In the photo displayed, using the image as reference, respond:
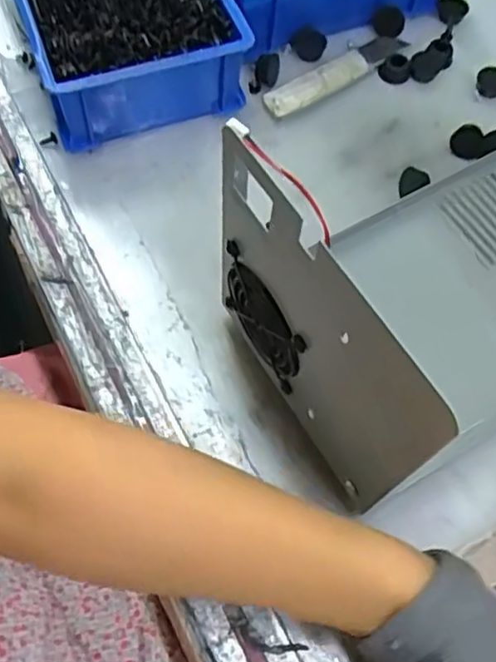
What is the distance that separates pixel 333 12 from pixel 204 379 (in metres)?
0.326

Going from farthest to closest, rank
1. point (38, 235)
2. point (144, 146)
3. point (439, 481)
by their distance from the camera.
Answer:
point (144, 146)
point (38, 235)
point (439, 481)

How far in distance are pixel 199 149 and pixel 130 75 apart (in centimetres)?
8.3

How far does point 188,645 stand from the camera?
1.111 feet

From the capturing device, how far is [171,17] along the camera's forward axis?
1.510 feet

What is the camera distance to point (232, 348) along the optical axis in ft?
1.383

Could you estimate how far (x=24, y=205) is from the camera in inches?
17.92

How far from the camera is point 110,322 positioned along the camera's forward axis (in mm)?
418

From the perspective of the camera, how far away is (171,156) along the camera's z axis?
49.1 cm

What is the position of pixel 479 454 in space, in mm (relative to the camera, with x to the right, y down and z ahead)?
(139, 74, 395)

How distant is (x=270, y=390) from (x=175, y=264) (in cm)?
11.0

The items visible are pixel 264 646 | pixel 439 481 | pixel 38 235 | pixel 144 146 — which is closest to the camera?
pixel 264 646

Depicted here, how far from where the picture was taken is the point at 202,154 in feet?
1.617

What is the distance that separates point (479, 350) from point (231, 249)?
179 millimetres

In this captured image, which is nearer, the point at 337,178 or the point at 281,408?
the point at 281,408

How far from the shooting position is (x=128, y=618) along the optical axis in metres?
0.406

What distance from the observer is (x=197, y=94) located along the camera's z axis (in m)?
0.470

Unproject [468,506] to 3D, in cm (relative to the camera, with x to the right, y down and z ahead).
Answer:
(13.0, 10.3, 38.5)

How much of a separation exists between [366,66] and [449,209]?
0.541 feet

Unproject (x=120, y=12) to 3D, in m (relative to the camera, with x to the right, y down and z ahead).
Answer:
(-0.090, -0.225, 0.458)

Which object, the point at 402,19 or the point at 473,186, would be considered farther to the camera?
the point at 402,19

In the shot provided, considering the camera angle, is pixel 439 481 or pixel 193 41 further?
pixel 193 41
